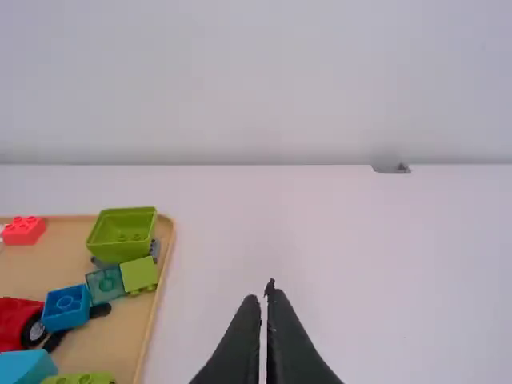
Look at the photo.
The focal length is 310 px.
* **the green bin-shaped block left or right of hand:** left
